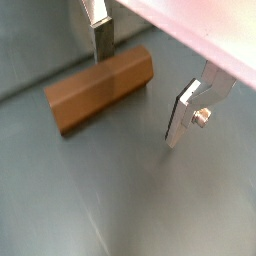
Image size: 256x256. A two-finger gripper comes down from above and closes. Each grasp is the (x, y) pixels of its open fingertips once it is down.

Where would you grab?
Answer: [[47, 84], [96, 147]]

